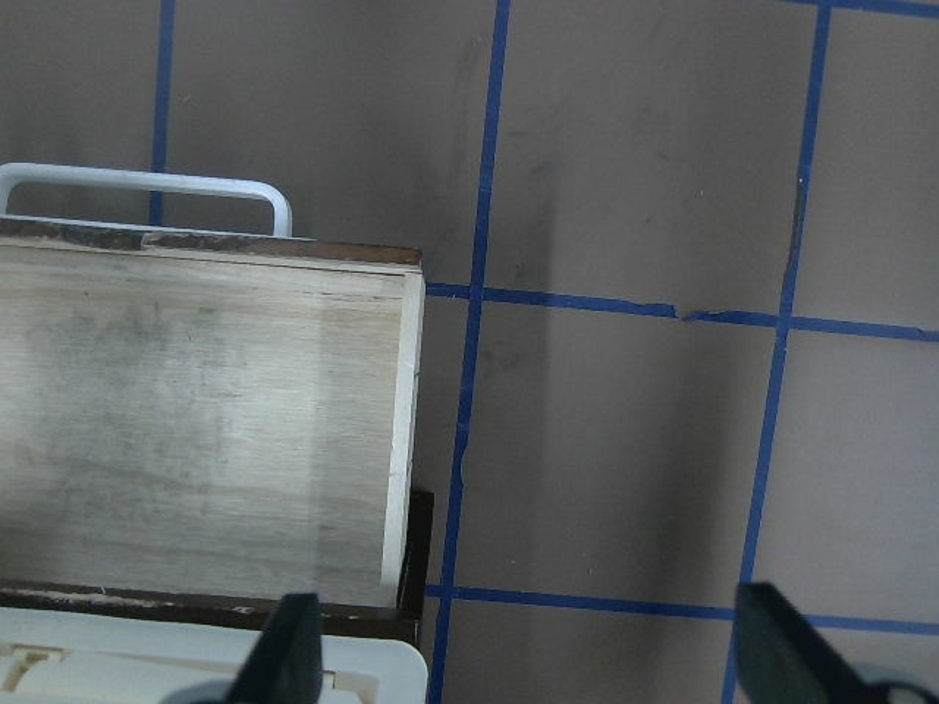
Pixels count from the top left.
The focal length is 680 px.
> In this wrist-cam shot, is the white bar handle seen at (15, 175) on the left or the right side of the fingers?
left
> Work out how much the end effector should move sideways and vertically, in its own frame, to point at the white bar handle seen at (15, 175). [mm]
left 265 / up 136
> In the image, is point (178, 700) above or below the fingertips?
below
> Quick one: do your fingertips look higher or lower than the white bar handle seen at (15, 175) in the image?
lower
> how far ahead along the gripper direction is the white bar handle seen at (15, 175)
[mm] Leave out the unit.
226
